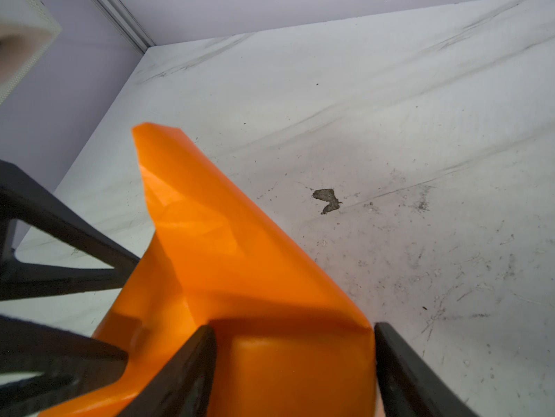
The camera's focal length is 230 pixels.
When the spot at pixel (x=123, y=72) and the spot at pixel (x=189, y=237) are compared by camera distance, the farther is the spot at pixel (x=123, y=72).
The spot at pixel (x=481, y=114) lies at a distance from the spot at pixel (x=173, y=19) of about 576 millimetres.
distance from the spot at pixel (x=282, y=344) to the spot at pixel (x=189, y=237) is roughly 48 millimetres
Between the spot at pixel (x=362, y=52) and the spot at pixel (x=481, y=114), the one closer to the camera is the spot at pixel (x=481, y=114).
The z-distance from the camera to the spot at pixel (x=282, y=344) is 85 millimetres.
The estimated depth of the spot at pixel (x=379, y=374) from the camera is 88 millimetres.
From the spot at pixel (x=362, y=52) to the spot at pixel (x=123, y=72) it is 546 millimetres.
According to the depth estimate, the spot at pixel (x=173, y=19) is 494 millimetres from the camera.
